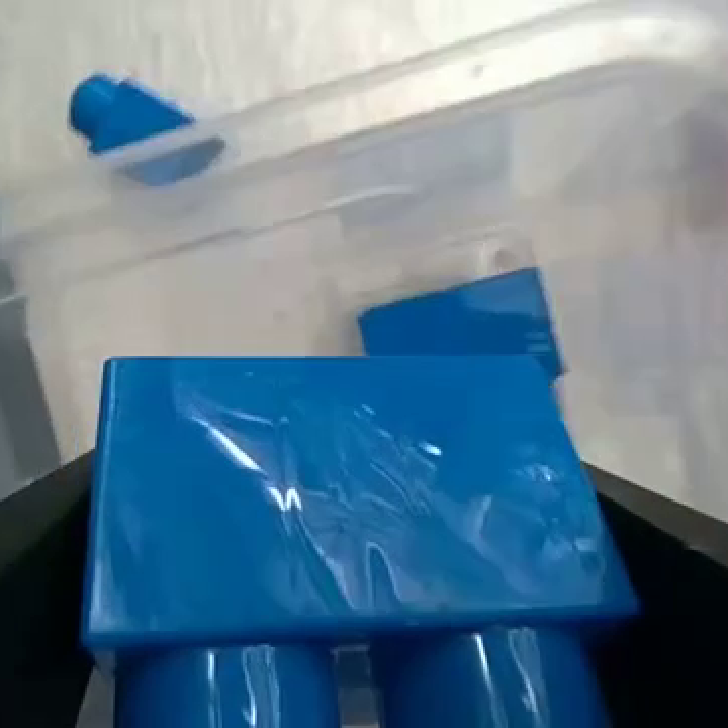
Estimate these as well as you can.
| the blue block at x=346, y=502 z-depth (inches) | 2.9 |
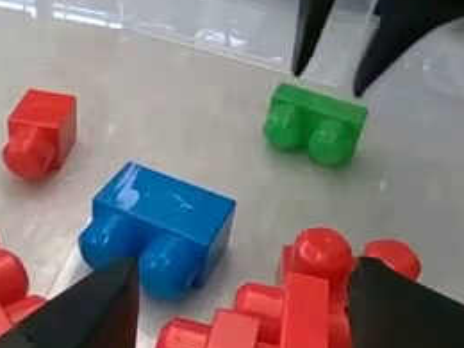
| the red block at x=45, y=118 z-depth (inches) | 13.3 |
